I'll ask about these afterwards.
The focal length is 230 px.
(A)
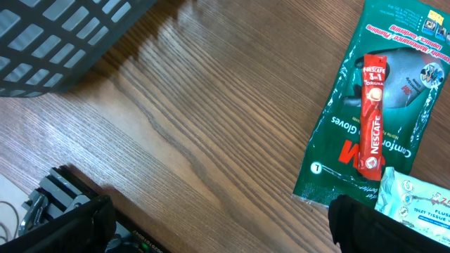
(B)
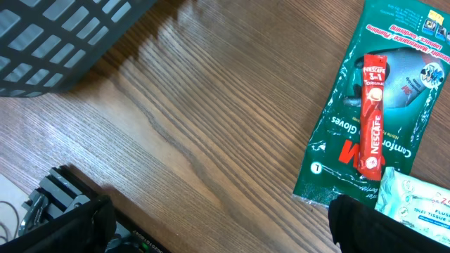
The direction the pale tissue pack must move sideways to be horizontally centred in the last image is left.
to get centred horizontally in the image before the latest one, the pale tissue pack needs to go left.
